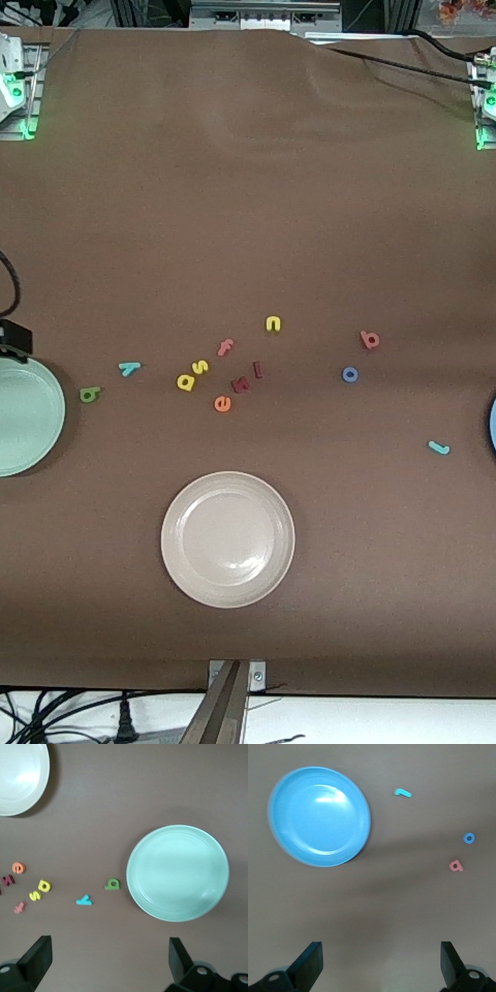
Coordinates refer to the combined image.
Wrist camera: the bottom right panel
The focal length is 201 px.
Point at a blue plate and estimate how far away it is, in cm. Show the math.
Position in the image: (318, 817)
Opposite edges: (285, 850), (353, 783)
Size in the image = sqrt((353 - 285)^2 + (850 - 783)^2) = 95 px
Actual size: about 19.9 cm
Depth = focal length * actual size / size in the image = 201 * 19.9 / 95 = 42.1 cm
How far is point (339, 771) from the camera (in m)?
0.399
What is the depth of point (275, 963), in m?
0.522
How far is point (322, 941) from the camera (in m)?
0.512
